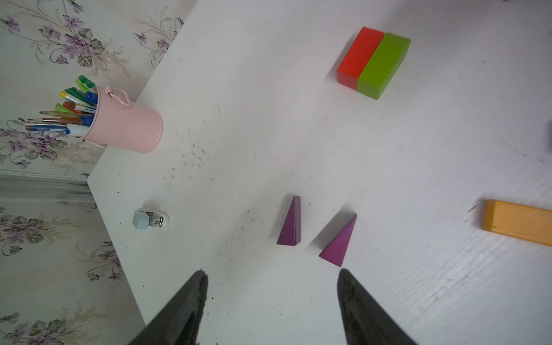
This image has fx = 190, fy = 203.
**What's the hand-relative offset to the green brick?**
right by 13.5 centimeters, then up by 9.6 centimeters, then forward by 19.5 centimeters

